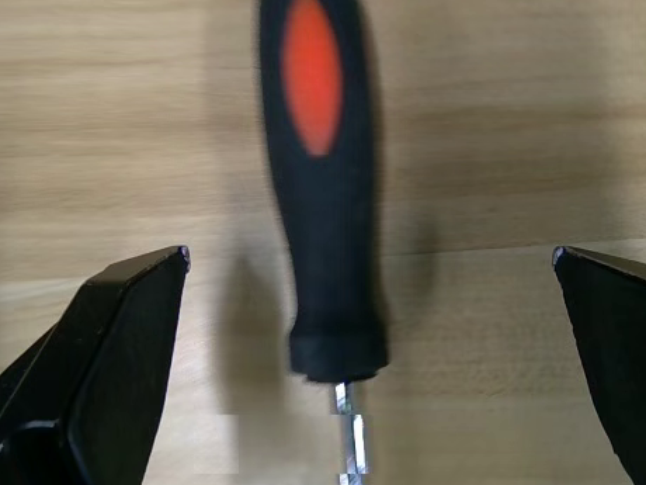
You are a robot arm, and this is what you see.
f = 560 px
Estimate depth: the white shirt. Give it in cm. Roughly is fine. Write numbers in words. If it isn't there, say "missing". missing
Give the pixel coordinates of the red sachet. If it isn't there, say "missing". missing
